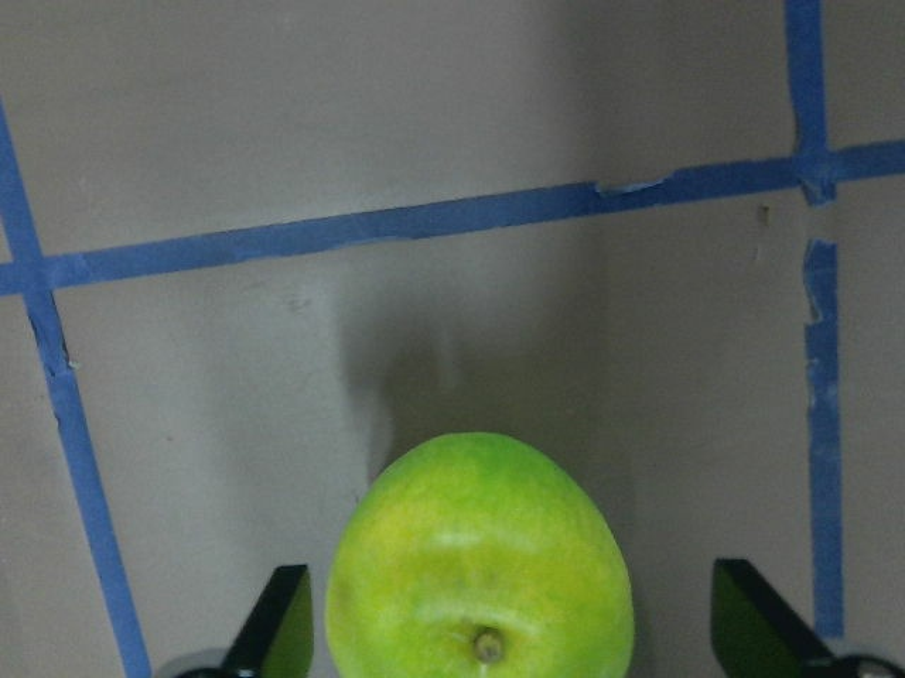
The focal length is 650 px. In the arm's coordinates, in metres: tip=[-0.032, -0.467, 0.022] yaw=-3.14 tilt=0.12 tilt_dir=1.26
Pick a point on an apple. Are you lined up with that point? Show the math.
Apple: pixel (480, 565)
Spot straight below the gripper: (506, 575)
Gap right in the image ≈ -0.006 m
Gap up in the image ≈ 0.014 m
Image right, in the arm's axes = (cos(yaw), sin(yaw)) = (cos(-3.14), sin(-3.14)) = (-1.000, -0.002)
Image up, in the arm's axes = (-sin(yaw), cos(yaw)) = (0.002, -1.000)
Move = gap right × image right + gap up × image up = -0.006 × (-1.000, -0.002) + 0.014 × (0.002, -1.000) = (0.006, -0.014) m
Goal = tip + move = (-0.032, -0.467) + (0.006, -0.014) = (-0.026, -0.481) m
Distance to move = √(0.006² + (-0.014)²) = 0.015 m
Lined up (within 0.02 m)? 0.015 < 0.02, so yes
